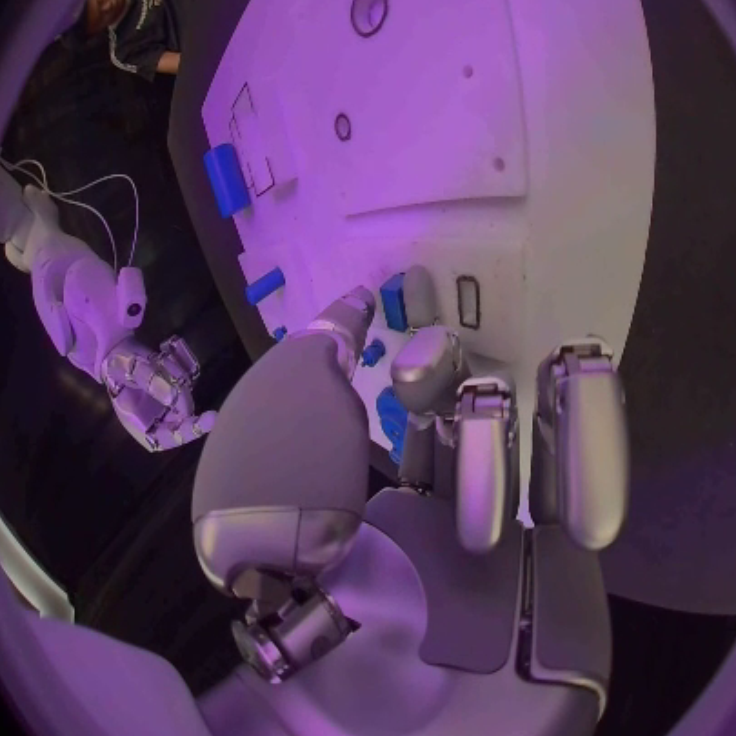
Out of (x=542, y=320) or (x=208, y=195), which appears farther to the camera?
(x=208, y=195)

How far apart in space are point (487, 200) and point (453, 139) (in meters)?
0.026

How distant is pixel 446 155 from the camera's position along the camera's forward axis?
83 mm

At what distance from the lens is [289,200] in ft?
0.576

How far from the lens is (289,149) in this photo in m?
0.144

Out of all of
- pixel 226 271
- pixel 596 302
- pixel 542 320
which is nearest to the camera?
pixel 596 302

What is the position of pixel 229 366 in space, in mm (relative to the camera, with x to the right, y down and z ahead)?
(-619, -1, 1018)

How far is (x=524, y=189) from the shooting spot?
7.1cm

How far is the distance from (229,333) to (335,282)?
3.314 ft

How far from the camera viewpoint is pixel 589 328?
81 mm

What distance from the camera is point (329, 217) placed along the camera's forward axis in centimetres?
15.7

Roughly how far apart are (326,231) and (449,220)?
0.096m

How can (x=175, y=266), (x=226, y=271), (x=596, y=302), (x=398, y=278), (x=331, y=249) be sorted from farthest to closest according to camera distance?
1. (x=175, y=266)
2. (x=226, y=271)
3. (x=331, y=249)
4. (x=398, y=278)
5. (x=596, y=302)

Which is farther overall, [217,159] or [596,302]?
[217,159]

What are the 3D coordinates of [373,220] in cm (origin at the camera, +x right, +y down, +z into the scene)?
(0.2, -6.9, 13.4)

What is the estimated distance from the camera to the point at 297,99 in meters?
0.117

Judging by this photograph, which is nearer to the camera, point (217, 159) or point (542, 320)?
point (542, 320)

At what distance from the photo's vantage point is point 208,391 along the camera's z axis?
3.148 ft

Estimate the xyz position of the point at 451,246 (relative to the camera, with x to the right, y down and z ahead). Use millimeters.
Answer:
(38, -45, 105)

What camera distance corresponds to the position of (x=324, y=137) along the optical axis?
0.385 ft

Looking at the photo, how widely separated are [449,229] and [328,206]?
0.287ft

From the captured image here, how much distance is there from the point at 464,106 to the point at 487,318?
0.257ft

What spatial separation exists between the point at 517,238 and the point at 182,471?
1140 millimetres
